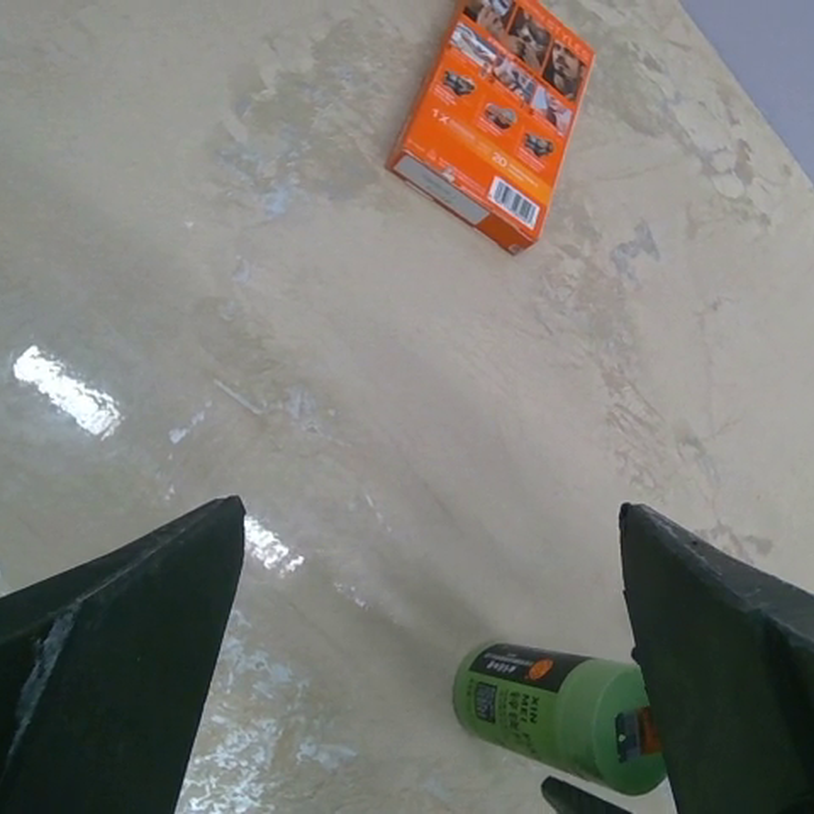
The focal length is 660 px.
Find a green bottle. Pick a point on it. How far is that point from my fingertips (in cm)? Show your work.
Where the fingertips would meet: pixel (428, 521), depth ≈ 14.8 cm
Green bottle: pixel (565, 711), depth ≈ 26.6 cm
Ahead = object depth − fingertip depth = 26.6 − 14.8 = 11.8 cm
Right of the fingertips ≈ 4.9 cm
Down from the fingertips ≈ 9.7 cm
Distance = √(ahead² + right² + down²) = √(11.8² + 4.9² + 9.7²) = 16.0 cm
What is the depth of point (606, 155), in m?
0.489
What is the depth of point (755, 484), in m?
0.505
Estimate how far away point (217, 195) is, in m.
0.326
